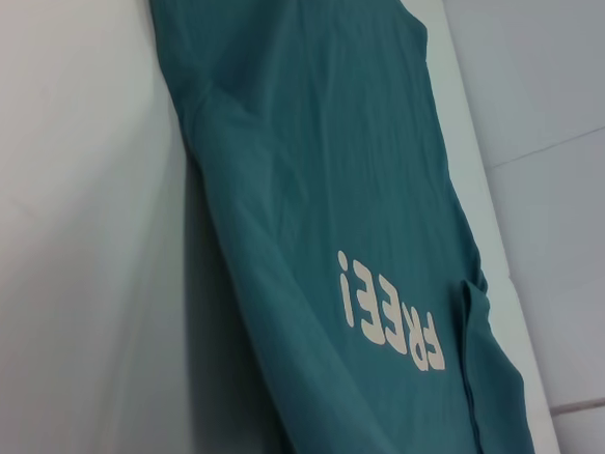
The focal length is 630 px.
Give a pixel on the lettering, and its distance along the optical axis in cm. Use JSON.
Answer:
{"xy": [389, 311], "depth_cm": 43.7}

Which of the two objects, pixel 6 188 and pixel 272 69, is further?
pixel 272 69

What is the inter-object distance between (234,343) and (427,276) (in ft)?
1.008

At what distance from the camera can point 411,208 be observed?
56.6cm

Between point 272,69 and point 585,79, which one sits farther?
point 585,79

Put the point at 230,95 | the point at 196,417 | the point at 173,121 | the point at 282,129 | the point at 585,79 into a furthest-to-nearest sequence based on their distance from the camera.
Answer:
the point at 585,79, the point at 282,129, the point at 230,95, the point at 173,121, the point at 196,417

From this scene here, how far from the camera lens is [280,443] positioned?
27.4cm

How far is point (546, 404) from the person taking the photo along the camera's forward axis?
2.743 feet

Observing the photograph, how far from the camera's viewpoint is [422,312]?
1.647 ft

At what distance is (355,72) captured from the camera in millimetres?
544

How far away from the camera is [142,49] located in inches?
10.94

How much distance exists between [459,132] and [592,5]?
1.053 ft

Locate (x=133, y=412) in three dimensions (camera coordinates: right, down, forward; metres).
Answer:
(-0.055, 0.061, 0.206)

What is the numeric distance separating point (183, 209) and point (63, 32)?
81mm

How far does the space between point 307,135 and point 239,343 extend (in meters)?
0.177

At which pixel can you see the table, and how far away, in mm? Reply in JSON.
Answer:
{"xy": [56, 239], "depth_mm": 201}

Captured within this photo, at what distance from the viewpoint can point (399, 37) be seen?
73.1 cm

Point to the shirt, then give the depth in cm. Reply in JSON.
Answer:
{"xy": [314, 187], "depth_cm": 39.0}

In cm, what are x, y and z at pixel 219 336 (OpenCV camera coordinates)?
(-3.4, 4.5, 26.0)

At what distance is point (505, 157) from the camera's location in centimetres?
100.2
